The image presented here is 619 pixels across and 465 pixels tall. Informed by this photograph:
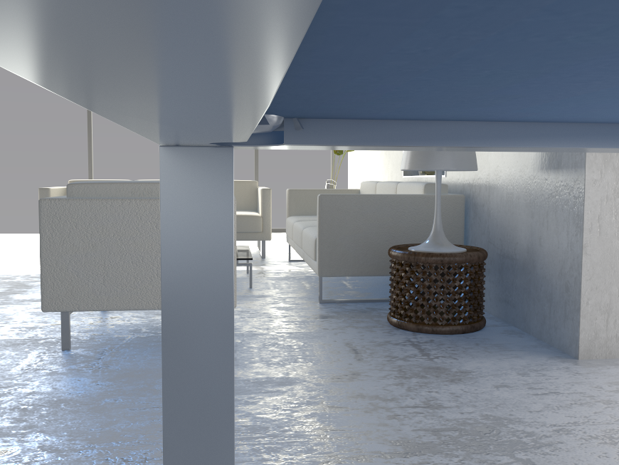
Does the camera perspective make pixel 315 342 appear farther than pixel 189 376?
Yes

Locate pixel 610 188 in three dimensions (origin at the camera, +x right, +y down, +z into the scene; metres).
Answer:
(1.11, -0.16, 2.34)

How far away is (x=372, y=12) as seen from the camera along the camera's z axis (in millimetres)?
310

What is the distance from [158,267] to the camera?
246 cm

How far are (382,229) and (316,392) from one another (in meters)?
1.52

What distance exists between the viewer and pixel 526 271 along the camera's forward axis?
2.78m

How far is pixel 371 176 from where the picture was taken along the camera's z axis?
5.79 metres

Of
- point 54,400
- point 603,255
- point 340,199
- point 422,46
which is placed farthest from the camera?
point 340,199

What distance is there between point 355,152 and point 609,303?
4.31 metres

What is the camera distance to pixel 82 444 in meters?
1.60

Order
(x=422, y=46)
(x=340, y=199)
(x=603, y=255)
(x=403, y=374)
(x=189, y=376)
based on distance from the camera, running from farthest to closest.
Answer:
1. (x=340, y=199)
2. (x=603, y=255)
3. (x=403, y=374)
4. (x=189, y=376)
5. (x=422, y=46)

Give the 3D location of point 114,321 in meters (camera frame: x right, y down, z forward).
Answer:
(-0.91, 0.42, 2.96)

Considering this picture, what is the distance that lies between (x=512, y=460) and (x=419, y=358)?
86 cm

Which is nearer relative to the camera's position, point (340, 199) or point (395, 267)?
point (395, 267)

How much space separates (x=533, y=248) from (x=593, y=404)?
0.93 m

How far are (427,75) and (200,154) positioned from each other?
45 cm

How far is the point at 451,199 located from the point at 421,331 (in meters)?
0.93

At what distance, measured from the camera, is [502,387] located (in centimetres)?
206

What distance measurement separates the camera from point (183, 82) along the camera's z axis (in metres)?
0.30

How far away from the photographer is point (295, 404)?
1.89 meters

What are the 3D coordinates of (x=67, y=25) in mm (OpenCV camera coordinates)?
(-73, -63, 190)

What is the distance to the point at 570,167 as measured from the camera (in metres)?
2.42

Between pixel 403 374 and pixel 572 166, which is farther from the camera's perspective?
pixel 572 166
